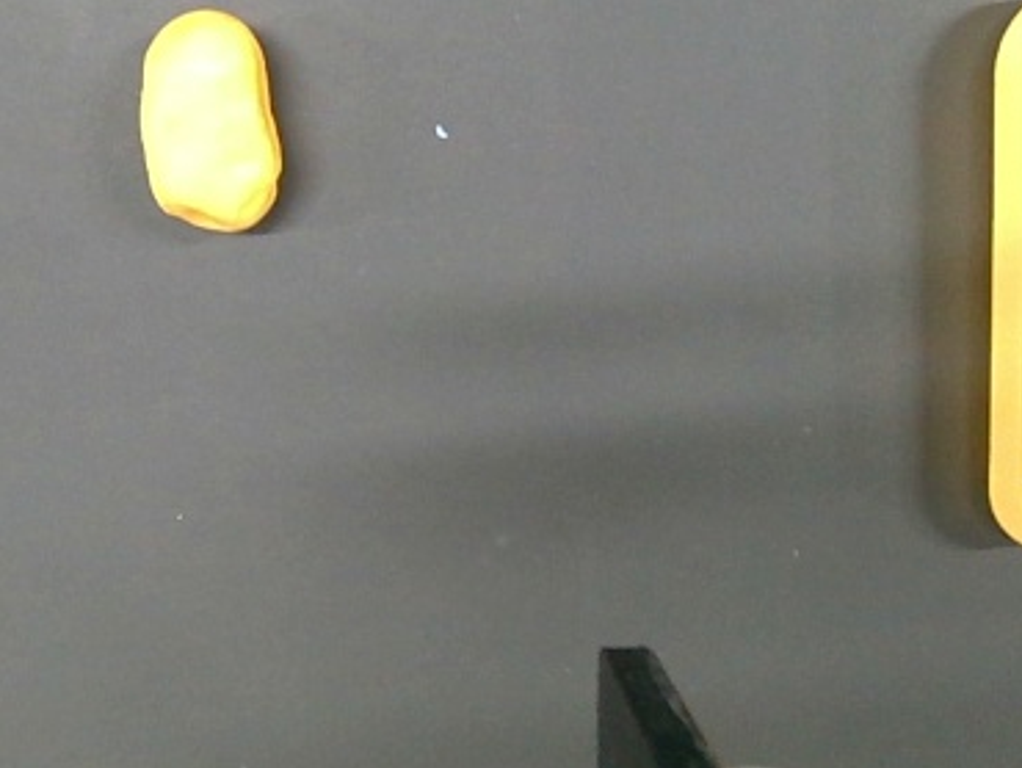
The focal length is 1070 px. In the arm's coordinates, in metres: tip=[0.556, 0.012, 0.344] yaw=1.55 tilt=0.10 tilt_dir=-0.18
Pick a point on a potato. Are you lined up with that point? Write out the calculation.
Potato: pixel (211, 136)
Spot straight below the gripper: (346, 310)
Error right in the image ≈ -0.053 m
Error up in the image ≈ 0.083 m
Image right, in the arm's axes = (cos(yaw), sin(yaw)) = (cos(1.55), sin(1.55)) = (0.021, 1.000)
Image up, in the arm's axes = (-sin(yaw), cos(yaw)) = (-1.000, 0.021)
Move = error right · image right + error up · image up = -0.053 · (0.021, 1.000) + 0.083 · (-1.000, 0.021) = (-0.084, -0.051) m
Target = tip + move = (0.556, 0.012) + (-0.084, -0.051) = (0.472, -0.039) m
Length of the move = √((-0.084)² + (-0.051)²) = 0.098 m
Lined up (within 0.02 m)? 0.098 ≥ 0.02, so no
